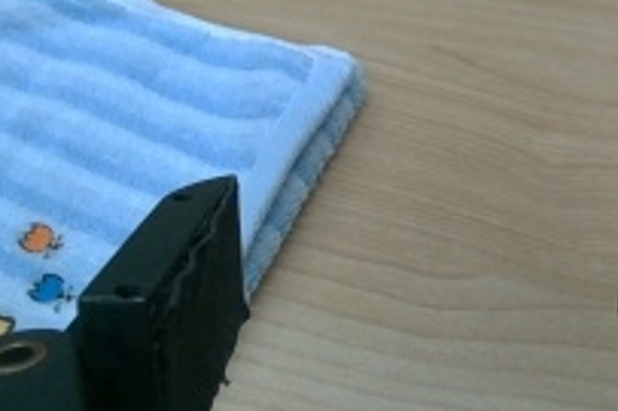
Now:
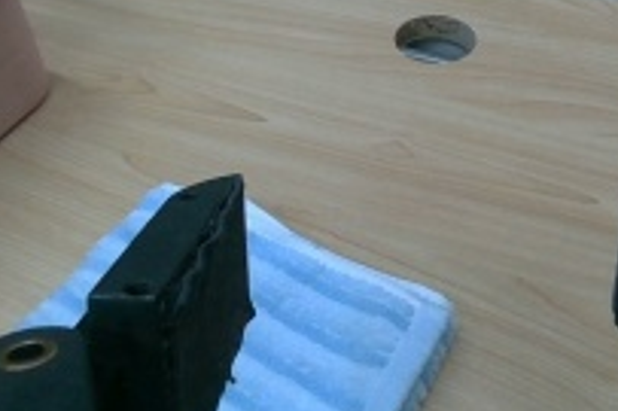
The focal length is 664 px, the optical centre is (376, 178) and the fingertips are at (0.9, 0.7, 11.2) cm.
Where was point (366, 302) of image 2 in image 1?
[257, 61]
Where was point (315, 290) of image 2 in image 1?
[194, 61]
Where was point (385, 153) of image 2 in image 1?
out of view
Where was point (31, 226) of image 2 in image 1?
out of view
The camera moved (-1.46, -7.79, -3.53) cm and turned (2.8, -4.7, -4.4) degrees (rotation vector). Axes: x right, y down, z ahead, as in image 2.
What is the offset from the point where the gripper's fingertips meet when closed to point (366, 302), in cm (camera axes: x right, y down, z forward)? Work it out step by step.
Same point in image 1: (257, 61)
Lens distortion: small
With the camera's turn undone = (257, 61) rotated by (-2.8, 4.7, 4.4) degrees = (321, 89)
Parallax in y = 89 - 302 = -213 px
Pixels from centre = 89 - 178 = -89 px
Depth = (focal length * move down - pixels from centre * move ahead) / parallax = (664 * (-7.79) - (-89) * (-3.53)) / (-213) = (-5172.56 - 314.17) / (-213) = -5486.73 / (-213) = 25.8 cm
Right of the camera = (x - centre x) * depth / focal length = (366 - 376) * 25.8 / 664 = -0.4 cm
Down from the camera = (y - centre y) * depth / focal length = (302 - 178) * 25.8 / 664 = 4.8 cm
Offset = (right, down, depth) - fingertips = (-0.4, 4.8, 25.8) - (0.9, 0.7, 11.2) = (-1.3, 4.1, 14.6) cm
Would the fingertips close on that exact spot? no
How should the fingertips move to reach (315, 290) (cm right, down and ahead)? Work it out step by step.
Same point in image 1: (194, 61)
Lens distortion: small
With the camera's turn undone = (194, 61) rotated by (-2.8, 4.7, 4.4) degrees = (260, 85)
Parallax in y = 85 - 290 = -205 px
Pixels from centre = 85 - 178 = -93 px
Depth = (focal length * move down - pixels from centre * move ahead) / parallax = (664 * (-7.79) - (-93) * (-3.53)) / (-205) = (-5172.56 - 328.29) / (-205) = -5500.85 / (-205) = 26.8 cm
Right of the camera = (x - centre x) * depth / focal length = (315 - 376) * 26.8 / 664 = -2.5 cm
Down from the camera = (y - centre y) * depth / focal length = (290 - 178) * 26.8 / 664 = 4.5 cm
Offset = (right, down, depth) - fingertips = (-2.5, 4.5, 26.8) - (0.9, 0.7, 11.2) = (-3.4, 3.8, 15.6) cm
Would the fingertips close on that exact spot? no
